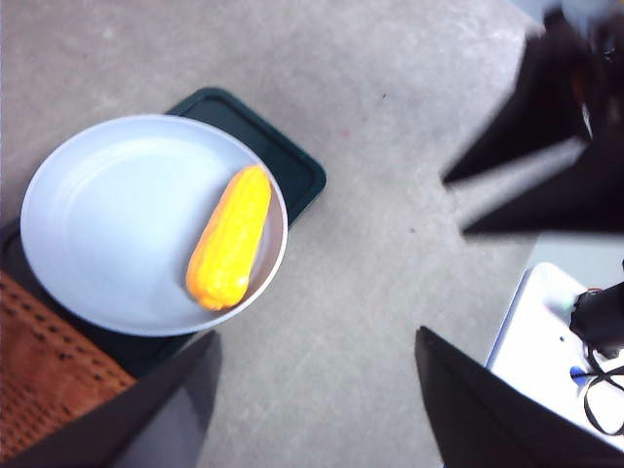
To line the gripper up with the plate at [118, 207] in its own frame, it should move 0.175 meters to the left and 0.041 meters down.
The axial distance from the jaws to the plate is 0.263 meters.
